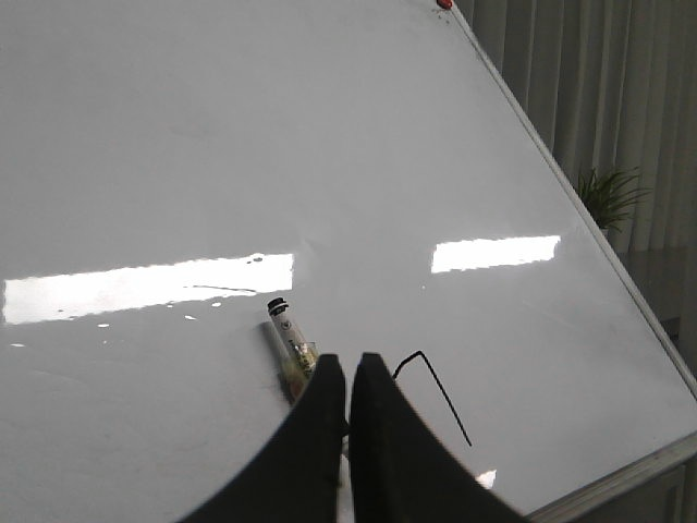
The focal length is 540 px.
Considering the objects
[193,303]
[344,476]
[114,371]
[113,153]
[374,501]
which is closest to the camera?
[374,501]

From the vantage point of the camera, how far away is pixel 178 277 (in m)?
0.395

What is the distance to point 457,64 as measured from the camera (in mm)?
747

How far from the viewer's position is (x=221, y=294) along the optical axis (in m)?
0.404

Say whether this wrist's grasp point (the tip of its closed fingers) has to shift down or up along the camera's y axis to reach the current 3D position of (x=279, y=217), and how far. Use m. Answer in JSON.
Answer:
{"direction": "up", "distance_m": 0.053}

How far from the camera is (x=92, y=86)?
1.461ft

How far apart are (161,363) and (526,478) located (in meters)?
0.300

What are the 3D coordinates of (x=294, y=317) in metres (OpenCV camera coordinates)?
(-0.043, 0.061, 0.422)

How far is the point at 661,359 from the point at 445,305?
28.7 cm

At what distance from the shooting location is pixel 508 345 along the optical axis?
507mm

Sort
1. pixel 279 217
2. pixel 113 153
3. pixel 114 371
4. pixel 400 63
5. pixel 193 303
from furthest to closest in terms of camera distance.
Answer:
pixel 400 63 → pixel 279 217 → pixel 113 153 → pixel 193 303 → pixel 114 371

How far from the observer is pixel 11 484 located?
28.7 centimetres

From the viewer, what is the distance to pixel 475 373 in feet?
1.548

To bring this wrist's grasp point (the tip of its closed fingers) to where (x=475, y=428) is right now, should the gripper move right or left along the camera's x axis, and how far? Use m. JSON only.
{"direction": "right", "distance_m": 0.103}

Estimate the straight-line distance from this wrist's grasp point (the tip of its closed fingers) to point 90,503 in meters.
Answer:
0.258

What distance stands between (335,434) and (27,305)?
324mm

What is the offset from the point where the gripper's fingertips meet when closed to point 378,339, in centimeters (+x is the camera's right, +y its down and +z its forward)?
(2.5, 5.0, 33.0)

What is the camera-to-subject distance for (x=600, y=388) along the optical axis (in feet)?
1.748

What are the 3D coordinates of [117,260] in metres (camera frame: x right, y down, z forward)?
(-0.163, 0.015, 0.380)

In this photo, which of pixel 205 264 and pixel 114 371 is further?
pixel 205 264

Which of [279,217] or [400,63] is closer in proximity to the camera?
[279,217]

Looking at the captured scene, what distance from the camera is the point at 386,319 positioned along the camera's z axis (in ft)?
1.511

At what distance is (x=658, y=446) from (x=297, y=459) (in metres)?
0.573

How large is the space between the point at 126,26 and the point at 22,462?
1.236ft

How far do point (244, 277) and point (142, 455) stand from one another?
14.5 centimetres

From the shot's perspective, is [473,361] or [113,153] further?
[473,361]

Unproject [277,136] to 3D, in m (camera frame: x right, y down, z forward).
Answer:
(-0.069, -0.099, 0.517)
